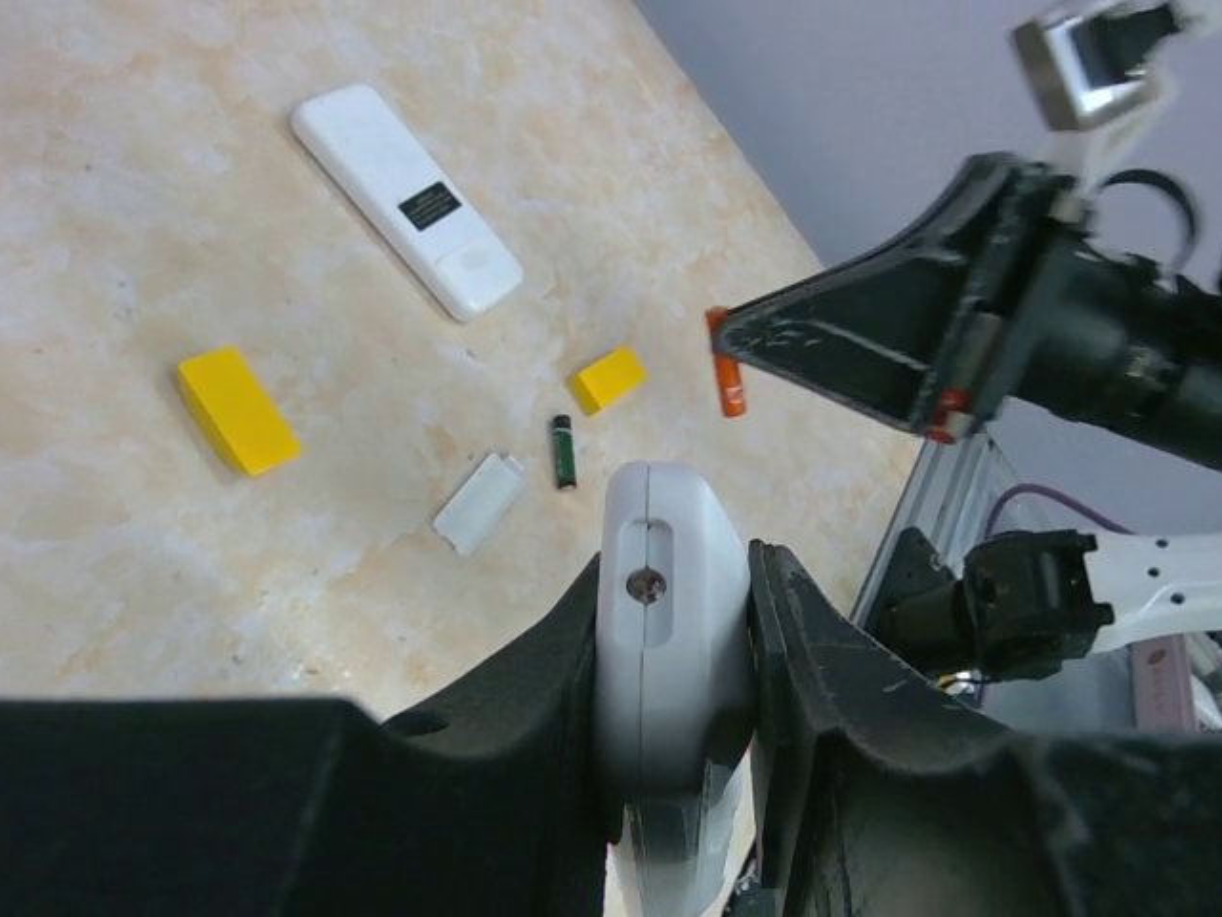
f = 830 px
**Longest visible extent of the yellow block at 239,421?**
5 cm

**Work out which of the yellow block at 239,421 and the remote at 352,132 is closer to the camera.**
the yellow block

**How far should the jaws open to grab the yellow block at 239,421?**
3 cm

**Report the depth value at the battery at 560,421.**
46 cm

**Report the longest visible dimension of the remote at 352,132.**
13 cm

